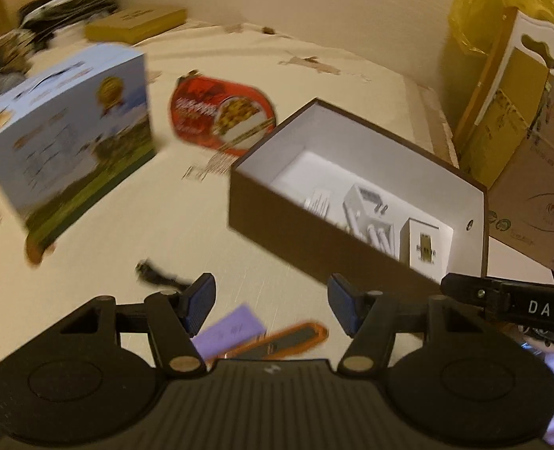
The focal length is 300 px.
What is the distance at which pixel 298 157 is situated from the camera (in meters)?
0.545

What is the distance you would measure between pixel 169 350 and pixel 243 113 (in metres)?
0.471

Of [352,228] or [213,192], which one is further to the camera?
[213,192]

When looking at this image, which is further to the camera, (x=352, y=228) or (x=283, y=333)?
(x=352, y=228)

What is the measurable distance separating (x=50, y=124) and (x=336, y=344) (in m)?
0.450

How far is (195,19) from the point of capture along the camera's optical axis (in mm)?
1041

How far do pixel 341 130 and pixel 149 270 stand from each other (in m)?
0.382

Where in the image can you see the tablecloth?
[321,90]

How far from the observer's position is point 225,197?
18.28 inches

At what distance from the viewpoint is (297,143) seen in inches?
19.99

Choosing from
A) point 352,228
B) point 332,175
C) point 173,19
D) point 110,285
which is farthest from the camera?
point 173,19

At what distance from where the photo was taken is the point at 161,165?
1.594ft

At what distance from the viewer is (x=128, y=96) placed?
367 millimetres

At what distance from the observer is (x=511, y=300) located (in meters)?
0.123

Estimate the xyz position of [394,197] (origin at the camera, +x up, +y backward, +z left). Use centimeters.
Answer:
(4.9, -52.0, -21.9)

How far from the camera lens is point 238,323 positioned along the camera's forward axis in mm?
333

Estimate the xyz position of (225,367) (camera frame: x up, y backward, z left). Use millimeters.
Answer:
(-32, -61, 12)

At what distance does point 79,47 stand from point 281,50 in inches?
31.66
